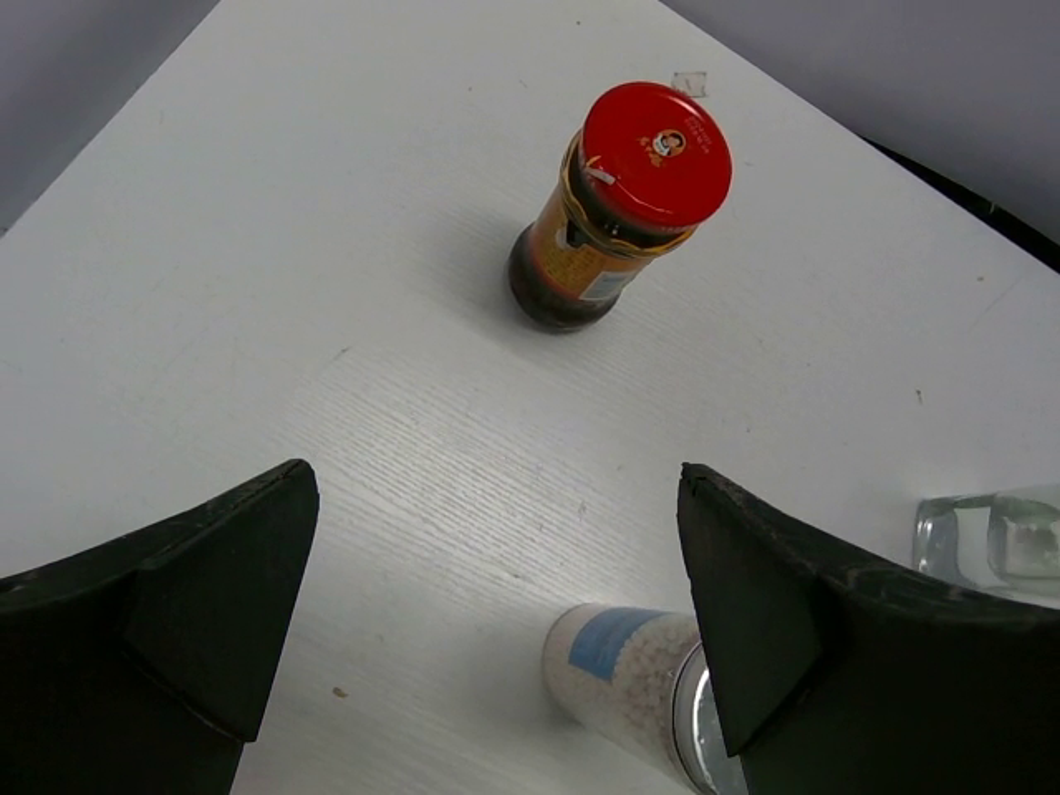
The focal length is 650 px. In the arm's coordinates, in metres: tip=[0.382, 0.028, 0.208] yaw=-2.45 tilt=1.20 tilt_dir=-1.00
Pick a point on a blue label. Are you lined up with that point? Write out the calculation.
Blue label: at (602, 638)
Spot straight below the gripper: (393, 545)
Offset right in the picture ≈ 0.081 m
Offset up in the picture ≈ -0.043 m
Picture right, in the arm's axes = (cos(yaw), sin(yaw)) = (cos(-2.45), sin(-2.45)) = (-0.770, -0.638)
Picture up, in the arm's axes = (-sin(yaw), cos(yaw)) = (0.638, -0.770)
Move = offset right × picture right + offset up × picture up = 0.081 × (-0.770, -0.638) + (-0.043) × (0.638, -0.770) = (-0.090, -0.019) m
New position = tip + move = (0.382, 0.028) + (-0.090, -0.019) = (0.292, 0.009) m
Length of the move = √((-0.090)² + (-0.019)²) = 0.092 m
Lined up (within 0.02 m)? 0.092 ≥ 0.02, so no
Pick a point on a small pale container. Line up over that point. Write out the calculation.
Small pale container: at (626, 671)
Spot straight below the gripper: (393, 545)
Offset right in the picture ≈ 0.076 m
Offset up in the picture ≈ -0.053 m
Picture right, in the arm's axes = (cos(yaw), sin(yaw)) = (cos(-2.45), sin(-2.45)) = (-0.770, -0.638)
Picture up, in the arm's axes = (-sin(yaw), cos(yaw)) = (0.638, -0.770)
Move = offset right × picture right + offset up × picture up = 0.076 × (-0.770, -0.638) + (-0.053) × (0.638, -0.770) = (-0.092, -0.008) m
New position = tip + move = (0.382, 0.028) + (-0.092, -0.008) = (0.290, 0.020) m
Length of the move = √((-0.092)² + (-0.008)²) = 0.092 m
Lined up to begin with (within 0.02 m)? 0.092 ≥ 0.02, so no
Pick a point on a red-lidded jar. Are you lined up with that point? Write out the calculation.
Red-lidded jar: at (646, 174)
Spot straight below the gripper: (393, 545)
Offset right in the picture ≈ 0.073 m
Offset up in the picture ≈ 0.134 m
Picture right, in the arm's axes = (cos(yaw), sin(yaw)) = (cos(-2.45), sin(-2.45)) = (-0.770, -0.638)
Picture up, in the arm's axes = (-sin(yaw), cos(yaw)) = (0.638, -0.770)
Move = offset right × picture right + offset up × picture up = 0.073 × (-0.770, -0.638) + 0.134 × (0.638, -0.770) = (0.029, -0.150) m
New position = tip + move = (0.382, 0.028) + (0.029, -0.150) = (0.411, -0.122) m
Length of the move = √(0.029² + (-0.150)²) = 0.153 m
Lined up (within 0.02 m)? 0.153 ≥ 0.02, so no
